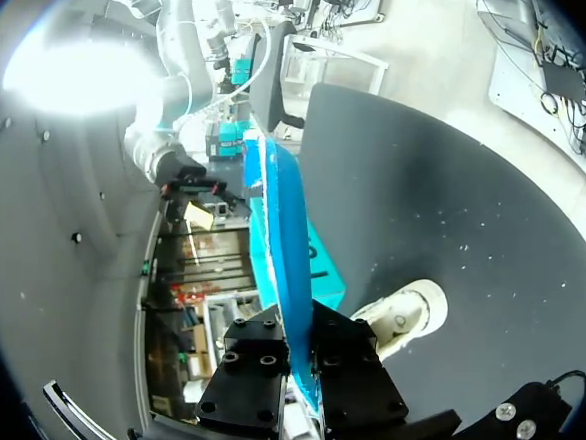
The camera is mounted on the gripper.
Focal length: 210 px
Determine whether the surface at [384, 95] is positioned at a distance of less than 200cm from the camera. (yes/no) yes
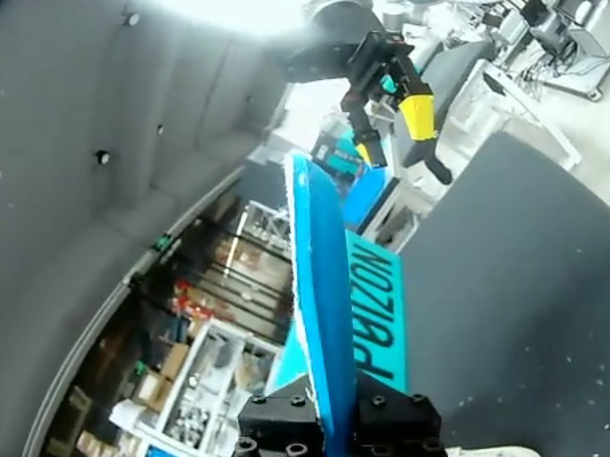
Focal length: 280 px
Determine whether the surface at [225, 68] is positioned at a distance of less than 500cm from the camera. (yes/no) yes
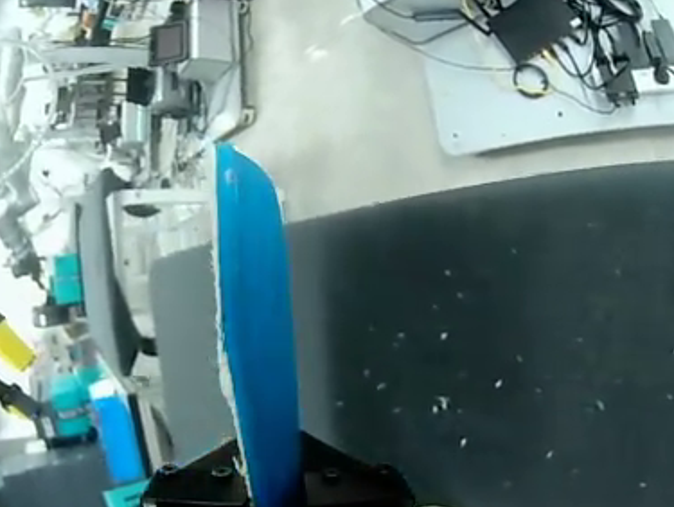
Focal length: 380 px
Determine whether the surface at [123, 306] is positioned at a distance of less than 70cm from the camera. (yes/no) no
